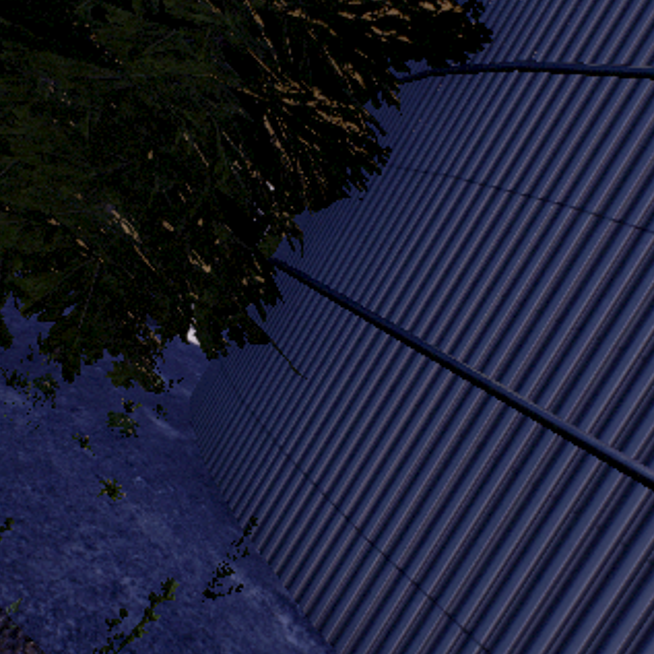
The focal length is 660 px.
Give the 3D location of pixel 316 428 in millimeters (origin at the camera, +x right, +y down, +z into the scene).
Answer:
(-163, 1088, 7313)

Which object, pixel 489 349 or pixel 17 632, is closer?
pixel 17 632

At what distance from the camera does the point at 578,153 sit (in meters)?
6.39

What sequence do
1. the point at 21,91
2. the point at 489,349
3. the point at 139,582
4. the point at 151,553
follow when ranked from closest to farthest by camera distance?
1. the point at 139,582
2. the point at 151,553
3. the point at 489,349
4. the point at 21,91

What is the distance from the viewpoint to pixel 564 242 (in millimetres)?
6178

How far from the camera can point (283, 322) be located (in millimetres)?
8776

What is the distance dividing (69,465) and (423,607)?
11.6 ft

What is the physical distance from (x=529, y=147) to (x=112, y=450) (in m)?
5.47

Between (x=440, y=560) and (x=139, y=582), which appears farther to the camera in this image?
(x=440, y=560)

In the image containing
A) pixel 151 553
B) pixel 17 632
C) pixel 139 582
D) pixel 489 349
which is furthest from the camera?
pixel 489 349

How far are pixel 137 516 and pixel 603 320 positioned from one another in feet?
14.8

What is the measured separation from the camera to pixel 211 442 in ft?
29.2

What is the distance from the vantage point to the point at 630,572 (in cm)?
523

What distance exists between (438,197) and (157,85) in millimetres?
3500

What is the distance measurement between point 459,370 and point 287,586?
109 inches

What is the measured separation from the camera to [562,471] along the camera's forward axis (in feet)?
18.4

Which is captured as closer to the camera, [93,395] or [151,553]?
[151,553]

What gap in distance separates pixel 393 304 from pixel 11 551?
439 cm

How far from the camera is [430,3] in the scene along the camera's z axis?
7174 millimetres

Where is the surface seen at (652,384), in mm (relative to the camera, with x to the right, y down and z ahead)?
(2431, 423, 5455)

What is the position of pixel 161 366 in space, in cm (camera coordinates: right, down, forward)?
(-320, 73, 1229)

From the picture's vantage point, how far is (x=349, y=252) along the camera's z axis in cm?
825

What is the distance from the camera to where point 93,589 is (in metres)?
4.81
